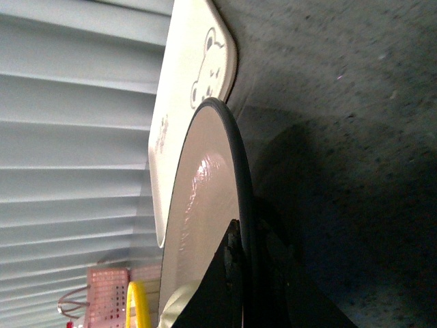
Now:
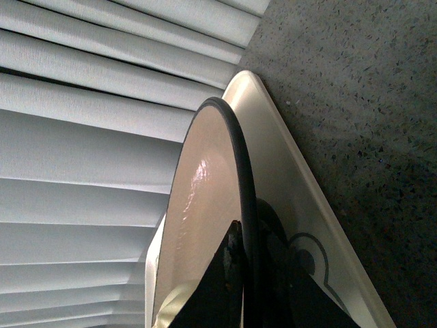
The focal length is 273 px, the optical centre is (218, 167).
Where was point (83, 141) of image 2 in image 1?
[90, 48]
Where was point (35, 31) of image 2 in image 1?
out of view
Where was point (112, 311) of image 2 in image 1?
[129, 230]
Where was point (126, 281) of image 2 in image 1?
[136, 193]
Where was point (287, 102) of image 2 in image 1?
out of view
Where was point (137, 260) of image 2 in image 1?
[144, 167]
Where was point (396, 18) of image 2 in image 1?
out of view
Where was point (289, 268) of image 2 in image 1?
on the gripper
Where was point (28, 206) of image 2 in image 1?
[56, 108]
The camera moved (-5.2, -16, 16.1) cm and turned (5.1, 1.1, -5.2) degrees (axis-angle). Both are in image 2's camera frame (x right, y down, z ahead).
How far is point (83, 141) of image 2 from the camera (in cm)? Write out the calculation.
Match in image 1: (90, 48)
Lens distortion: small
Without the rotation = (90, 48) rotated by (-5.1, -1.1, 5.2) degrees = (98, 64)
Parallax in y = 64 − 141 = -77 px
Pixels from centre = 64 − 167 = -103 px
Depth = (focal length × move down − pixels from centre × move ahead) ÷ parallax = (273 × (-16) − (-103) × 16.1) ÷ (-77) = (-4368 − (-1658.3)) ÷ (-77) = -2709.7 ÷ (-77) = 35.2 cm
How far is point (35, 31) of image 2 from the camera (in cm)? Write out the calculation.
Match in image 1: out of view, so can't triangulate
Estimated depth ≈ 22.2 cm
